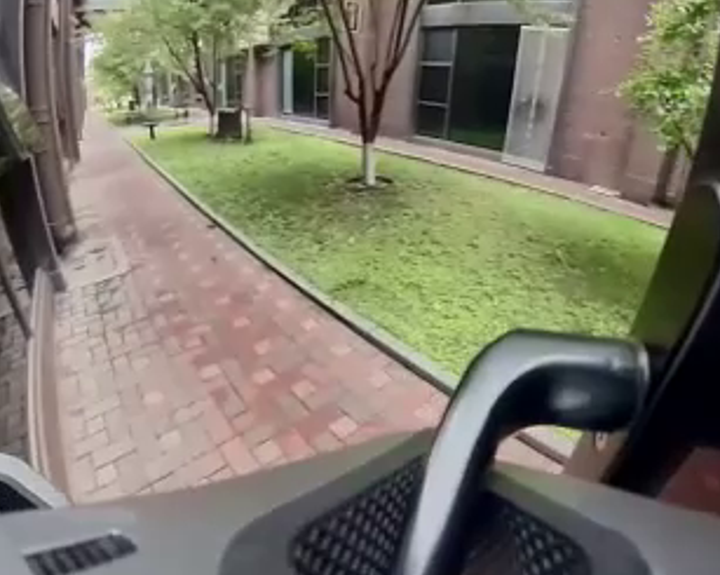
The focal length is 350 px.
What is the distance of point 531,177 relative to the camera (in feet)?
17.014

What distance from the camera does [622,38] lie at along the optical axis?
362.8 centimetres

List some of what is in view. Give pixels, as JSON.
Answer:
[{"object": "black lever door handle", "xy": [500, 421]}]

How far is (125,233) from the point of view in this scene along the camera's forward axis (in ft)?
10.938

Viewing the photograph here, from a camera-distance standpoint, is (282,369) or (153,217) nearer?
(282,369)

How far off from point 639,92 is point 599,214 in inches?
88.39

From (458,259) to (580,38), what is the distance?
498.6 cm

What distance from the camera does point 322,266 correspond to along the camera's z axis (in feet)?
8.489

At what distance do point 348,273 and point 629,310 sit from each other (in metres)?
1.963

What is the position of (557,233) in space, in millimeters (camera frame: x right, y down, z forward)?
(1927, -526, 3064)

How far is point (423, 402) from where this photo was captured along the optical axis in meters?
1.504

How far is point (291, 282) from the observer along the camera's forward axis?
7.986 ft

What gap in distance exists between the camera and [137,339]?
1961 millimetres

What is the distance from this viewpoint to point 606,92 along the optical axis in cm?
413.0

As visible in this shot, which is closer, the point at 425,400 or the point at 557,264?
the point at 425,400

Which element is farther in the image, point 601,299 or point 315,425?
point 601,299

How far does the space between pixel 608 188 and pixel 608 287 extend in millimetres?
3777

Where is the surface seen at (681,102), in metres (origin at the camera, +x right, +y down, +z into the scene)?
(1.789, -1.072, 1.308)
